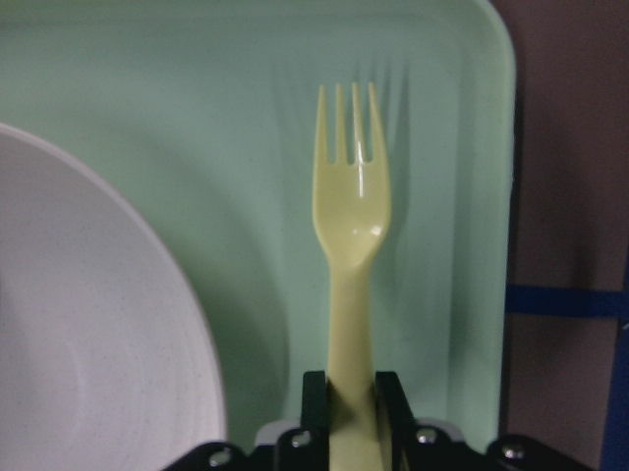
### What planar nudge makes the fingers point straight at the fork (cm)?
left: 0.0, up: 7.4

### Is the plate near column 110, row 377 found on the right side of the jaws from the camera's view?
No.

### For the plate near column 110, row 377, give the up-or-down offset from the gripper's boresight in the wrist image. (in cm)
up: 0.4

